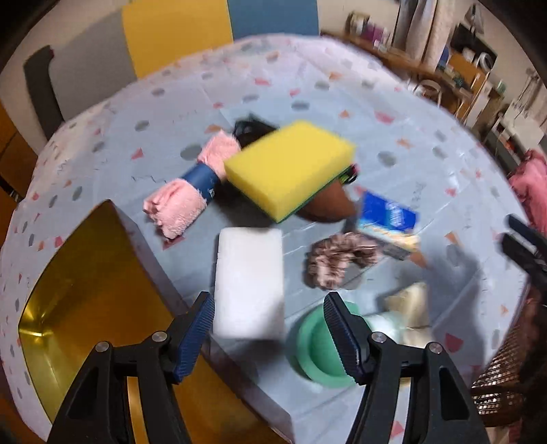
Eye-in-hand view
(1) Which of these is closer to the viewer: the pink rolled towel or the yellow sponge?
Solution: the yellow sponge
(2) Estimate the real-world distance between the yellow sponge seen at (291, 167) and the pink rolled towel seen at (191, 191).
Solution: 9 centimeters
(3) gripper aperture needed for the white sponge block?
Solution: 6 centimeters
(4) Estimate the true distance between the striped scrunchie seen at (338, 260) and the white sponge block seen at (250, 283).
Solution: 8 centimeters
